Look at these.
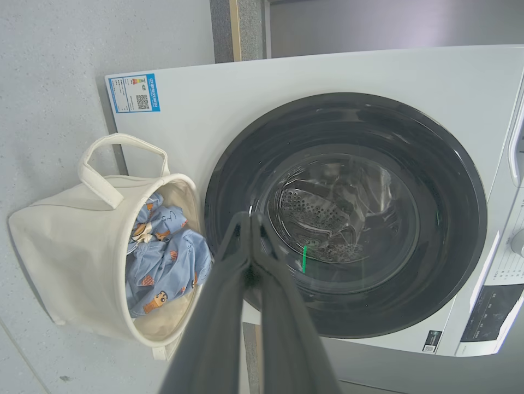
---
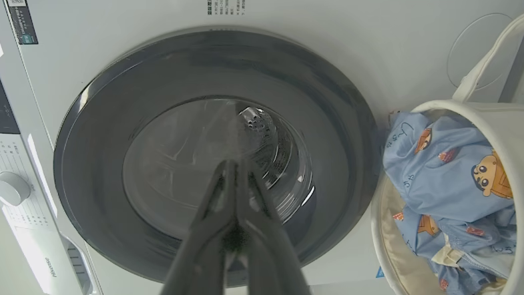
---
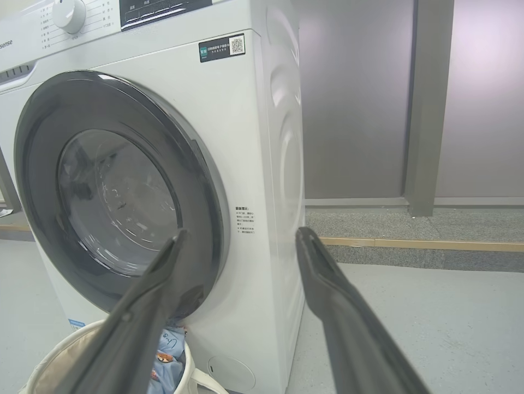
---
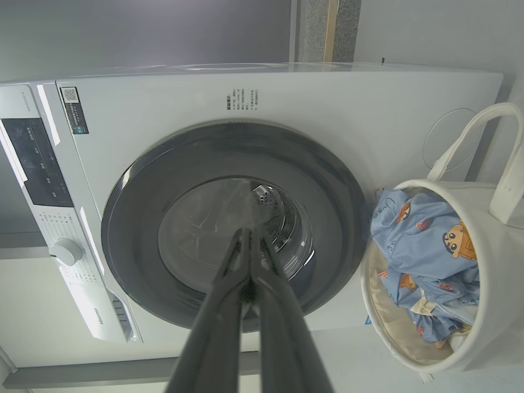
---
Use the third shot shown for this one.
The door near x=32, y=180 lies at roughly 52 cm from the camera.
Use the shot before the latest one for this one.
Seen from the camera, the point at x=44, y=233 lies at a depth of 55 cm.
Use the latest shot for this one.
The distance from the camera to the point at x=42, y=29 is 107 cm.
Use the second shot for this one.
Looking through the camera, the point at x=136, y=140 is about 45 cm away.
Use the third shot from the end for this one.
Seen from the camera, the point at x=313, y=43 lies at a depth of 42 cm.
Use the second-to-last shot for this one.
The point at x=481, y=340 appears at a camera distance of 71 cm.
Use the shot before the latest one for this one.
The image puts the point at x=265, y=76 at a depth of 39 cm.
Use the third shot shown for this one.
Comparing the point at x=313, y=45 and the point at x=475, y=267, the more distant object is the point at x=313, y=45.
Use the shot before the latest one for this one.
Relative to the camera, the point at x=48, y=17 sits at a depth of 42 cm.
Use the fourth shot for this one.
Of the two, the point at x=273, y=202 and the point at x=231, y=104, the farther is the point at x=273, y=202.
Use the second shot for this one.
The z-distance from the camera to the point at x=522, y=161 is 32 cm.
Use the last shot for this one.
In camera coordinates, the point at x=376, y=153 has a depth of 46 cm.
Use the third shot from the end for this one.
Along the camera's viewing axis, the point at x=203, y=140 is 52 cm out.
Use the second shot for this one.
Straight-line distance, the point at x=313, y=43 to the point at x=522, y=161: 25 cm.
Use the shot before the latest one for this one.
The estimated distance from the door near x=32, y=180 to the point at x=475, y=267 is 134 cm.
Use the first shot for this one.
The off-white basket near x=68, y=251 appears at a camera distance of 35 cm.
